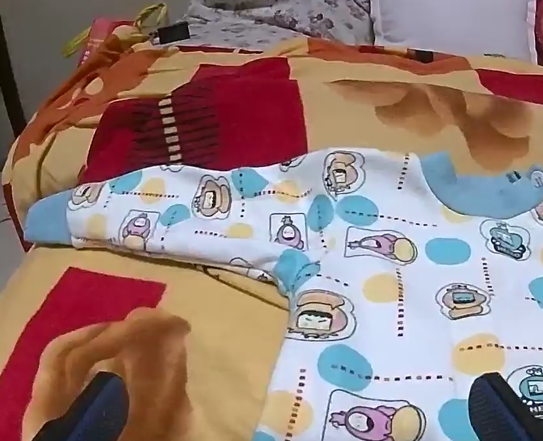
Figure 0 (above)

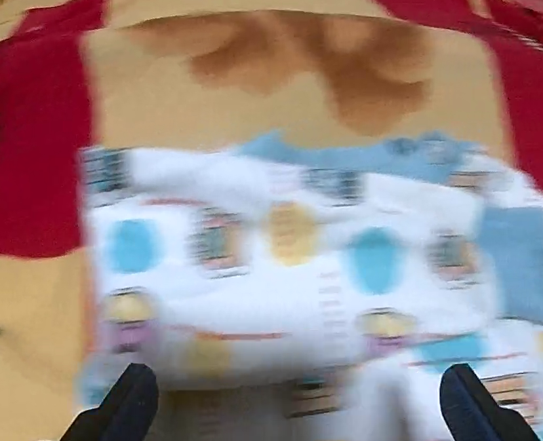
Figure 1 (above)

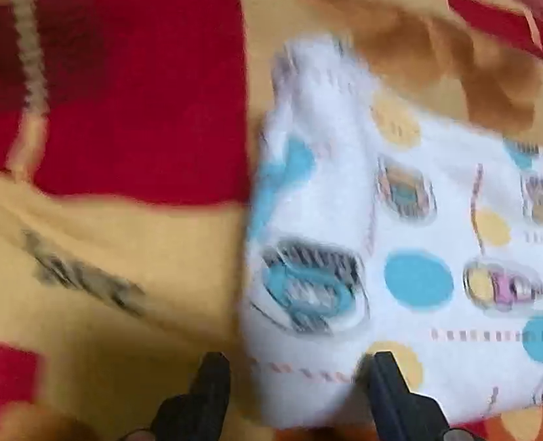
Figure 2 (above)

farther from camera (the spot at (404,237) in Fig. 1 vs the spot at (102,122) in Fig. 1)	The spot at (102,122) in Fig. 1.
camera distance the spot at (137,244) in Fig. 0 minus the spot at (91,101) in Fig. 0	-25.7 cm.
